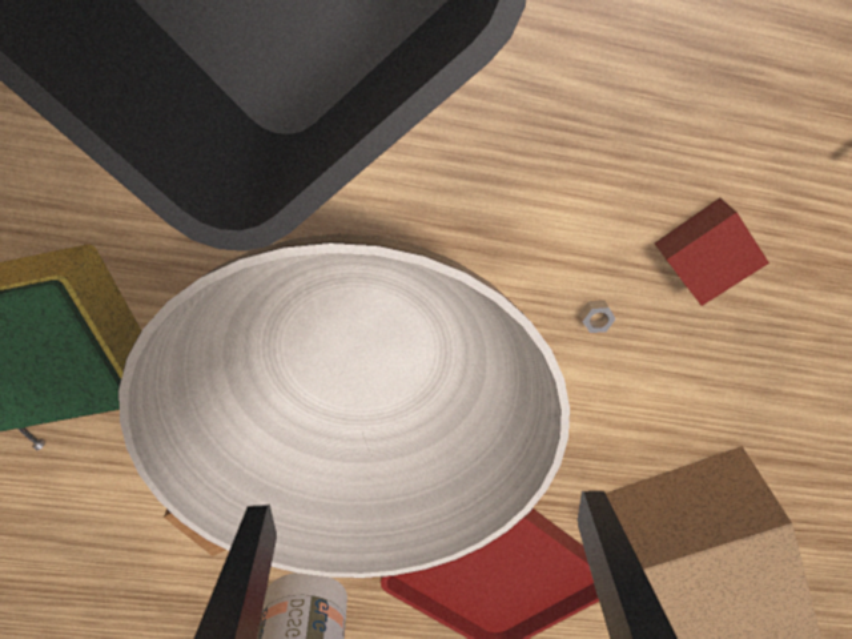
I need to move sideways to line up with the bowl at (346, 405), and the move is 3.4 cm to the left.
The approach-axis offset between the TCP and the bolt is 14.8 cm.
The box at (719, 551) appears at a camera distance of 29.5 cm.
The remaining forward travel before the fingers are even with the sponge at (61, 337) is 11.5 cm.
From the fingertips, the distance to the nut comes to 17.8 cm.
The arm's lateral step to align the jaws with the sponge at (61, 337) is 13.5 cm to the left.
To center on the box at (719, 551), the arm must translate right.
